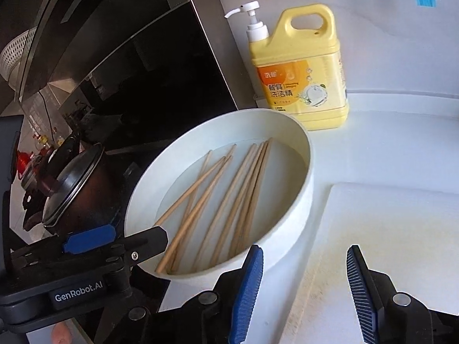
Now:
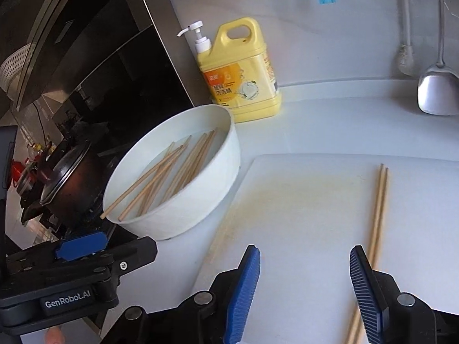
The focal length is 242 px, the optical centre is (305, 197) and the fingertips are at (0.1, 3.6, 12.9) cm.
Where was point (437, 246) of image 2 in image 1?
out of view
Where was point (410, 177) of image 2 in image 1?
out of view
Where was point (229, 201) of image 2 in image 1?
[307, 245]
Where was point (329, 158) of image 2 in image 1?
[425, 197]
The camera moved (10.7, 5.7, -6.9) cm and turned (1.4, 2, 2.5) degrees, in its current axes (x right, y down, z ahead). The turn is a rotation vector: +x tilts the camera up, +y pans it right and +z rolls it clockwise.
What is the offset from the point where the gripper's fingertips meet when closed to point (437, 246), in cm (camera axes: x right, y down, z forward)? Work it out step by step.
Match in image 1: out of view, so can't triangulate
Depth by eye ≈ 23.2 cm
Right of the camera ≈ 14.4 cm
Down from the camera ≈ 5.3 cm
From the fingertips = (right, down, depth) - fingertips = (14.4, 5.3, 23.2) - (0.1, 3.6, 12.9) = (14.3, 1.7, 10.3) cm
Between the fingers? no
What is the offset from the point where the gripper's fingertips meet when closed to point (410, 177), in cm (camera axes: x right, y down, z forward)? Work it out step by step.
Match in image 1: out of view, so can't triangulate
Depth by eye ≈ 29.8 cm
Right of the camera ≈ 13.9 cm
Down from the camera ≈ -2.6 cm
From the fingertips = (right, down, depth) - fingertips = (13.9, -2.6, 29.8) - (0.1, 3.6, 12.9) = (13.8, -6.2, 16.9) cm
Between the fingers? no
